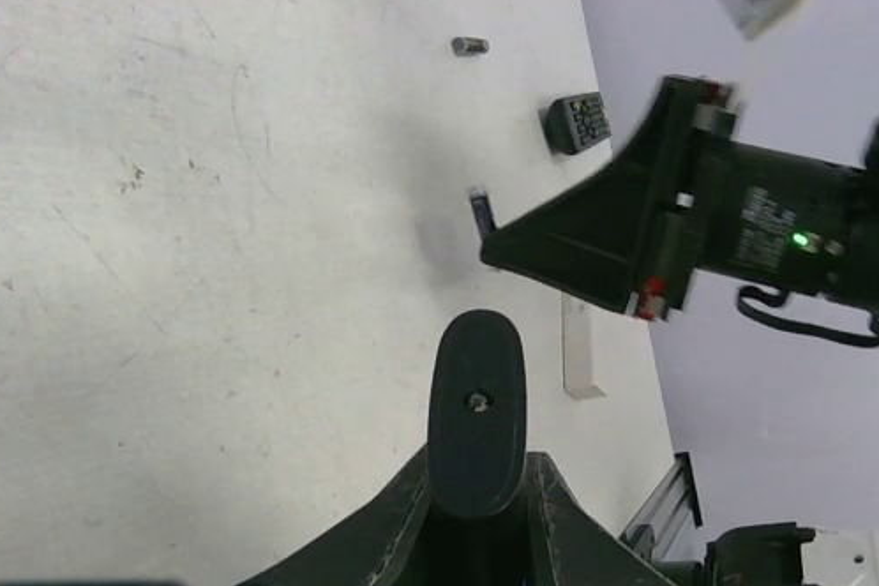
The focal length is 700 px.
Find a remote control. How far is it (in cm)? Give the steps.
Location: (574, 122)
Edge pixels: (569, 98), (582, 151)
Size in the image = √((582 − 569)² + (151 − 98)²) = 55 px
Actual size ≈ 4.4 cm
Depth = focal length × actual size ÷ size in the image = 700 × 4.4 ÷ 55 = 56.0 cm
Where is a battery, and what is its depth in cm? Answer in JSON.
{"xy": [465, 46], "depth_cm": 45.1}
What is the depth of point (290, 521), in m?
0.258
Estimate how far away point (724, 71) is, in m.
0.743
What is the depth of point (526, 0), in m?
0.598
